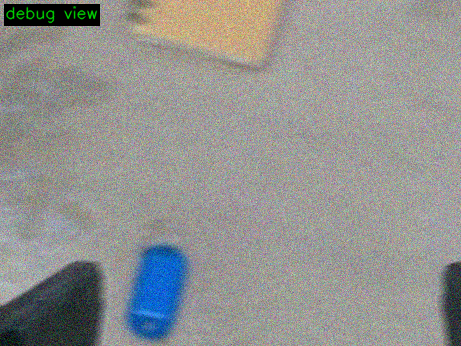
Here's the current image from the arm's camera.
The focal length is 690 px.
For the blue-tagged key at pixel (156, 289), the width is 0.9 inches.
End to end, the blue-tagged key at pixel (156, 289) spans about 2.5 inches.
